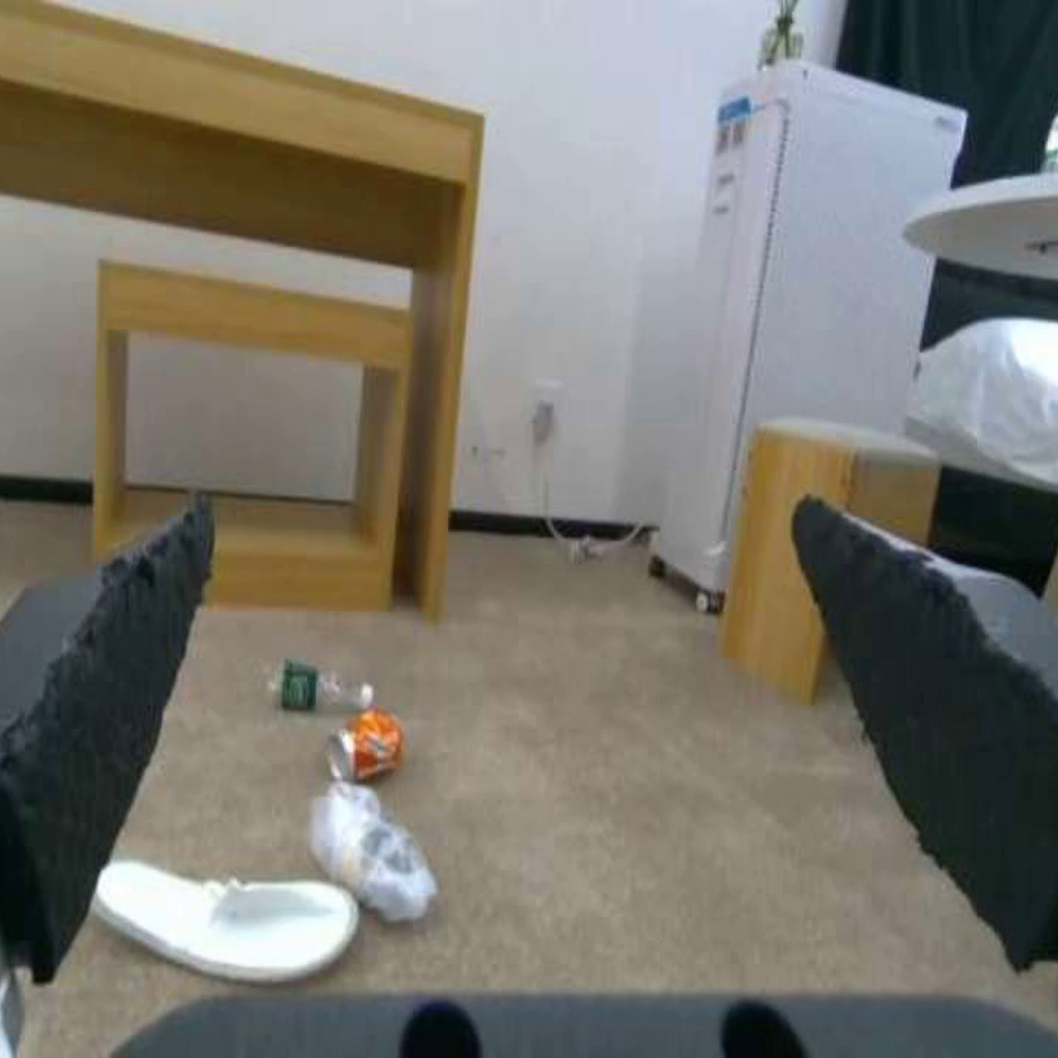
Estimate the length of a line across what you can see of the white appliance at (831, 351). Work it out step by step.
Real size ≈ 58.8 cm
Edges: (689, 322), (914, 368)
Apparent size = √((914 - 689)² + (368 - 322)²) = 230 px
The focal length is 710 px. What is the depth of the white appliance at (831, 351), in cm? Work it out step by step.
Distance from the camera = focal length × real size / apparent size = 710 × 58.8 / 230 = 181.5 cm
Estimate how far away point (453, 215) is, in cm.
144.3
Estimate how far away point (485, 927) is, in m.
0.774
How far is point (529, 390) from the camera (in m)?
2.212
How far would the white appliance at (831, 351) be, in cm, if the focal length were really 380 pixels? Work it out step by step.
Distance from the camera = focal length × real size / apparent size = 380 × 58.8 / 230 = 97.1 cm
